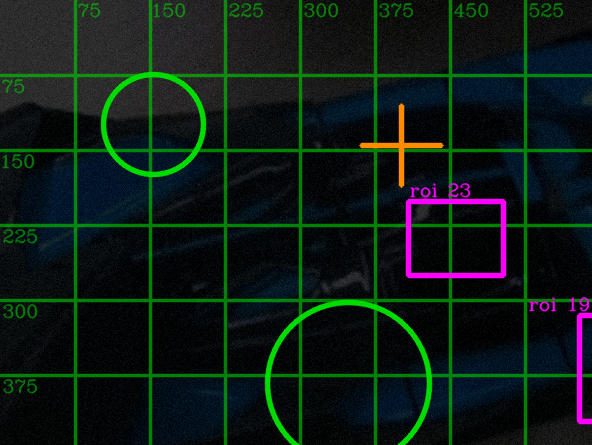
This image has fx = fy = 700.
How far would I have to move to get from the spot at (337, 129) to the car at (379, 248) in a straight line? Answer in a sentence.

The spot at (337, 129) and the car at (379, 248) sit about 2.5 cm from each other.

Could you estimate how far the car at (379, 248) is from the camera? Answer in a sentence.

In this image, the depth of the car at (379, 248) is roughly 10.6 cm.

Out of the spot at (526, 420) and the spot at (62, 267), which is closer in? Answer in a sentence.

Of the spot at (526, 420) and the spot at (62, 267), the camera is closer to the spot at (62, 267).

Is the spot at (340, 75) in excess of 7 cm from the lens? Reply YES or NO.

YES

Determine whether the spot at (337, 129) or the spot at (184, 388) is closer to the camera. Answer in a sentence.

Measured from the camera, the closer of the spot at (337, 129) and the spot at (184, 388) is the spot at (184, 388).

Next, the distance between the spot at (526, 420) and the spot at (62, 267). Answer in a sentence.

The estimated distance from the spot at (62, 267) to the spot at (526, 420) is 7.9 cm.

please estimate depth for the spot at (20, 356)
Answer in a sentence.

The distance between the lens and the spot at (20, 356) is 6.6 cm.

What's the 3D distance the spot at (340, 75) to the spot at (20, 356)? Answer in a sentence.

Between the spot at (340, 75) and the spot at (20, 356), the distance is 11.4 cm.

